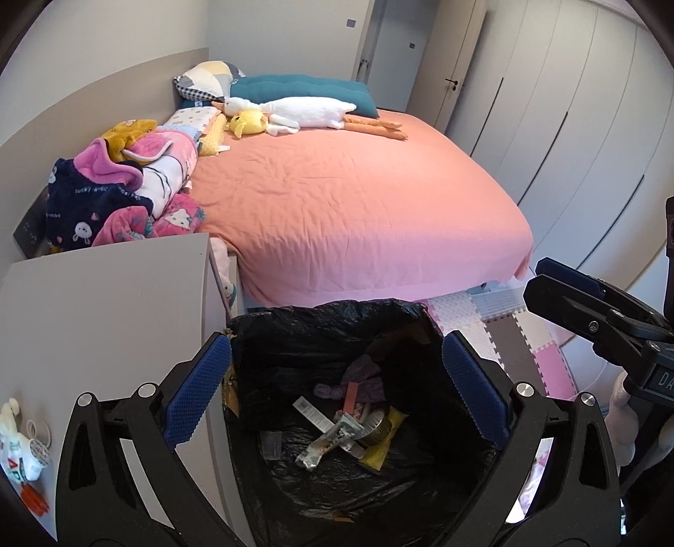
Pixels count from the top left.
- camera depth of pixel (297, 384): 46cm
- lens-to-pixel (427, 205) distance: 99cm
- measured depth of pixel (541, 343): 119cm
